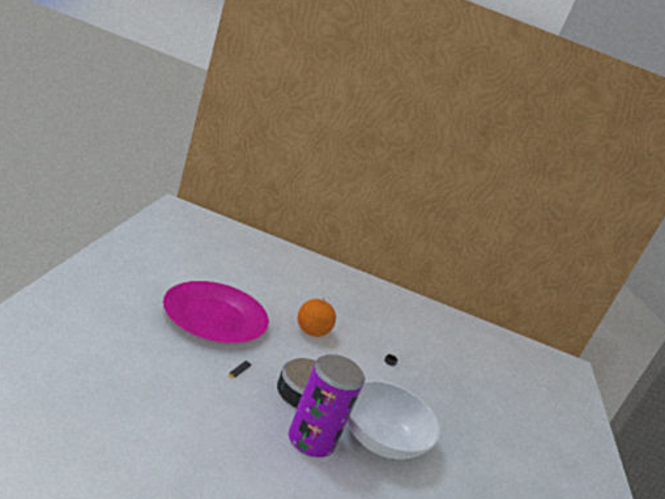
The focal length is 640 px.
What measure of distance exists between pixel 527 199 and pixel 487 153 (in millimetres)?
126

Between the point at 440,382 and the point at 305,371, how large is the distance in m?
0.274

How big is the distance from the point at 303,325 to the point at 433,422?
0.266 metres

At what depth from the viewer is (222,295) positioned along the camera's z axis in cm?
107.2

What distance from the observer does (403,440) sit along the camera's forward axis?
898 mm

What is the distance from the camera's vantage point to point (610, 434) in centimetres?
109.8

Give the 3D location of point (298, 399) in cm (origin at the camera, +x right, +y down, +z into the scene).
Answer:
(-4.7, 20.5, 88.0)

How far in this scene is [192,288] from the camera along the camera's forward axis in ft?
3.466

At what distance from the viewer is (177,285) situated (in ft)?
3.421

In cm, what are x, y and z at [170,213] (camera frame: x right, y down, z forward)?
(-32.2, -7.1, 129.2)

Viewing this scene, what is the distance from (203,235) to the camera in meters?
1.254

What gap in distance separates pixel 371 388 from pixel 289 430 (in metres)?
0.152

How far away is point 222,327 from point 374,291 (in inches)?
14.92

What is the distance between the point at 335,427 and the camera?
0.798 meters

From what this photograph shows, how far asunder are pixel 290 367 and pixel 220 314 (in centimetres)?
18.0

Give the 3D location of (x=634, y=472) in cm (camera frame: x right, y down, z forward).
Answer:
(89.6, 66.1, 187.6)

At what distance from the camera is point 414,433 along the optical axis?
2.978 ft

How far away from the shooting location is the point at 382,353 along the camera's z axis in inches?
42.92
